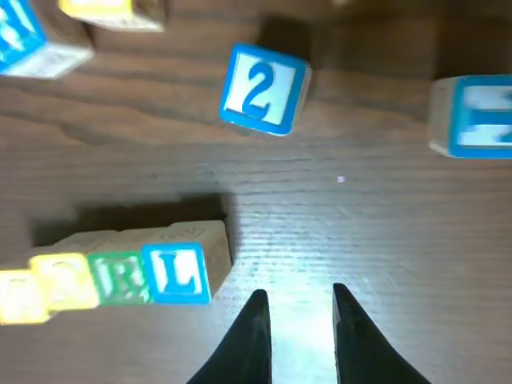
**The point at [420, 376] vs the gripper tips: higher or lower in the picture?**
lower

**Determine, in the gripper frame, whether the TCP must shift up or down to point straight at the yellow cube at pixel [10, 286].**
down

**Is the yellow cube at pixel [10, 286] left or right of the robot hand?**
left

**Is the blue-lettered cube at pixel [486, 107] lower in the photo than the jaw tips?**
no

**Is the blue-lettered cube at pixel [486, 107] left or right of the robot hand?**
right

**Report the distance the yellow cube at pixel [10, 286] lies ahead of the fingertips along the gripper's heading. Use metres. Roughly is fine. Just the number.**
0.07

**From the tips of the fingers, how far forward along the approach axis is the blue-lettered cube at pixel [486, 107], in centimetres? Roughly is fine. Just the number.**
6

